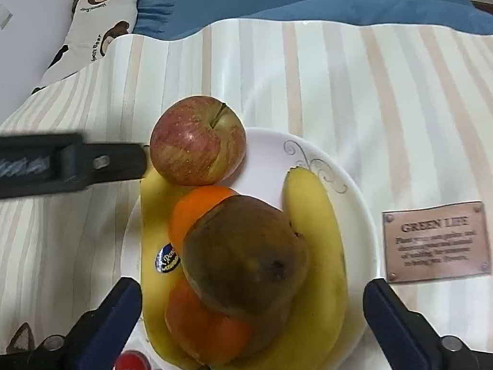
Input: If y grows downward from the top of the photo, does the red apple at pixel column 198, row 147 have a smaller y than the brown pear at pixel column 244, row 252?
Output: yes
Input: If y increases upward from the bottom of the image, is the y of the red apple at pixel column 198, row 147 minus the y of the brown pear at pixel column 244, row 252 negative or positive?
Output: positive
